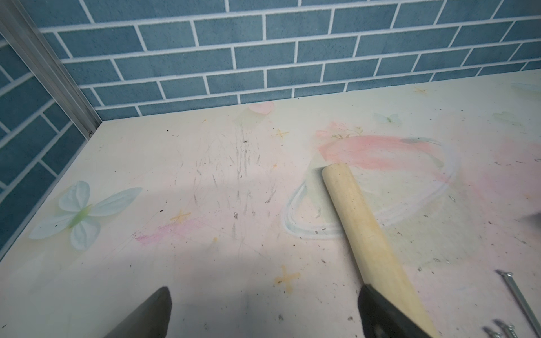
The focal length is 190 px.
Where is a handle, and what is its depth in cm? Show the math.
Pixel: (380, 266)
Opposite edges: (357, 265), (391, 247)
Size in pixels = √((391 − 357)² + (265 − 247)²) = 38 px
Actual size ≈ 3.3 cm
Distance = focal length × actual size / size in pixels = 190 × 3.3 / 38 = 16.5 cm
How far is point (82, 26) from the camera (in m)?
0.273
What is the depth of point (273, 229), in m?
0.204
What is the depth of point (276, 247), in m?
0.191
